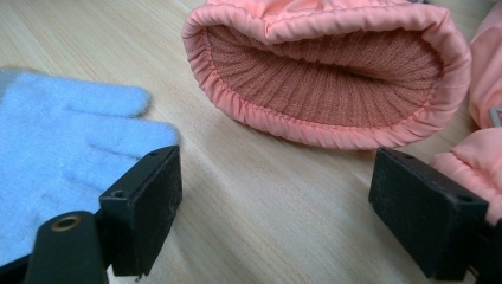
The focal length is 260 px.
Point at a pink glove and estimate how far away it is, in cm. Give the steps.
Location: (339, 73)
Endpoints: (194, 74), (469, 74)
Apparent span = 469 - 194 = 275 px
Actual span ~ 9.1 cm
Distance from the camera = focal length * actual span / apparent span = 260 * 9.1 / 275 = 8.6 cm
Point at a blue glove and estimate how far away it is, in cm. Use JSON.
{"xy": [73, 142], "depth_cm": 11.6}
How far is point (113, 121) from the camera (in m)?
0.121
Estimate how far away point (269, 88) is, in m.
0.101
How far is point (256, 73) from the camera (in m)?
0.098
